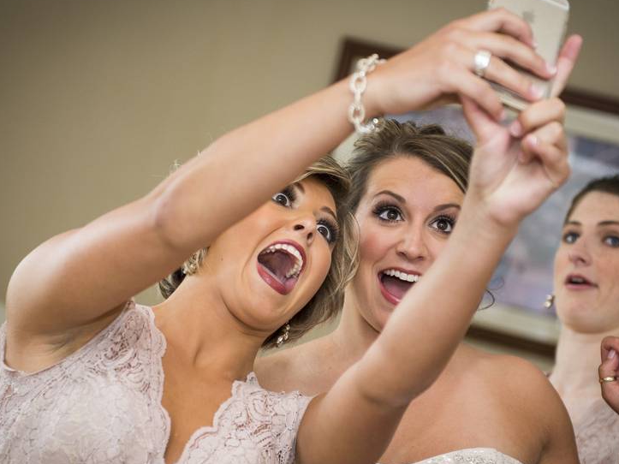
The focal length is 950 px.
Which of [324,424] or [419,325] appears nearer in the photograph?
[419,325]

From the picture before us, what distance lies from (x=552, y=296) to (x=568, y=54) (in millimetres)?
1683

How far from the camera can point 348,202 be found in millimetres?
2071

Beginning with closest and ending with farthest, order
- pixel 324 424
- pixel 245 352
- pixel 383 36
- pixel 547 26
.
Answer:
1. pixel 547 26
2. pixel 324 424
3. pixel 245 352
4. pixel 383 36

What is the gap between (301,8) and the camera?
3.99 m

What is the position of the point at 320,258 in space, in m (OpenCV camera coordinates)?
(0.02, 0.05, 1.68)

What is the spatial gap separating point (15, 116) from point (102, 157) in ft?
1.33

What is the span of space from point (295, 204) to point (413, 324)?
600mm

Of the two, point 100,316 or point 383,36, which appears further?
point 383,36

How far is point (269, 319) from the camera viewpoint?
5.34ft

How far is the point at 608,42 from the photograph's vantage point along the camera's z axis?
3.91m

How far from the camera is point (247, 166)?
1174 mm

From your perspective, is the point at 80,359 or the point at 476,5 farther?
the point at 476,5

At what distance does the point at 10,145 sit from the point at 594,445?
2711mm

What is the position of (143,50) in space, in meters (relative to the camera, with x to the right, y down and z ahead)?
(-0.70, -0.77, 4.03)

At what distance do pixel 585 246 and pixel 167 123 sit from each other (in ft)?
6.54

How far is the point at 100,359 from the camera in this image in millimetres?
1489

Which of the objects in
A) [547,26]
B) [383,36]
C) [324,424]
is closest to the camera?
[547,26]

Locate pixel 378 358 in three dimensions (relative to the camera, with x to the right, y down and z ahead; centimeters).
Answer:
(9, 16, 123)

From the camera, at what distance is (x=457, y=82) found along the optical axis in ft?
3.54

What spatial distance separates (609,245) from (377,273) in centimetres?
96

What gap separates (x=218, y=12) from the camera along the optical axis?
4.02 meters

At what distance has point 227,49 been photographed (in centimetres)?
401
